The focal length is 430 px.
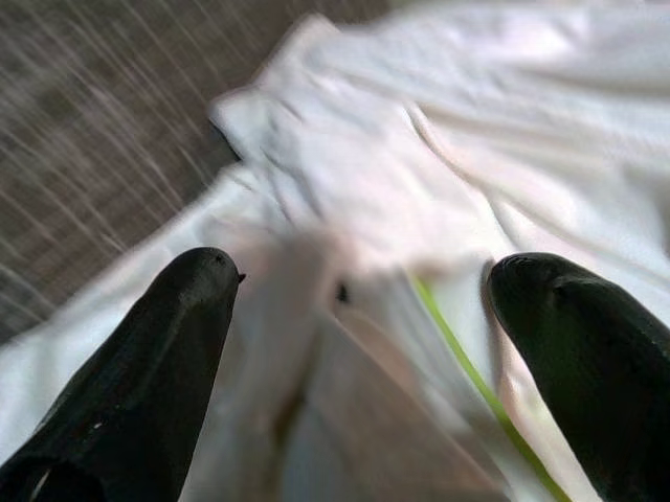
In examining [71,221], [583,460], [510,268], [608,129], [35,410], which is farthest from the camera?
[71,221]

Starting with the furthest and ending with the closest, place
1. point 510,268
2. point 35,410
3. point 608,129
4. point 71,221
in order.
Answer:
point 71,221 → point 35,410 → point 608,129 → point 510,268

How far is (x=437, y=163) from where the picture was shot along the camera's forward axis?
6.36 inches

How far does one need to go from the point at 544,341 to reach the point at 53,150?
23.7 cm

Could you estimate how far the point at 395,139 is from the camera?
0.166 meters

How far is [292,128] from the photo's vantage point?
0.600ft

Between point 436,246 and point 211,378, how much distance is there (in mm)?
101

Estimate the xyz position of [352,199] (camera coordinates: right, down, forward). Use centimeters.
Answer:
(0.7, -1.9, 17.0)

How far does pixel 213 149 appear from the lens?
276 millimetres

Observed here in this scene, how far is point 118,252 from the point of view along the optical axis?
0.803ft

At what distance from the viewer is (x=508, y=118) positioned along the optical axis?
6.13 inches

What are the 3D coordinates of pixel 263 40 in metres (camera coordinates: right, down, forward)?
(-0.048, -0.138, 0.284)

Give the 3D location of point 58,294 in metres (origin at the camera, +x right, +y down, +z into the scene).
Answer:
(-0.147, 0.026, 0.223)

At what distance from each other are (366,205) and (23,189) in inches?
6.72

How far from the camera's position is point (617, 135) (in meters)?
0.139

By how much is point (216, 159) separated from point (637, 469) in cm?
26.4

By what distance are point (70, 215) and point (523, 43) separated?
23.1cm

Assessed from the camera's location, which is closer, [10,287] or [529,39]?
[529,39]

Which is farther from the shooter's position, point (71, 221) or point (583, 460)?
point (71, 221)

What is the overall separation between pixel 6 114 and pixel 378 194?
18.1 cm

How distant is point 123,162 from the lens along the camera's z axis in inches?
9.44

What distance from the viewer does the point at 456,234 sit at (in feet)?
0.522
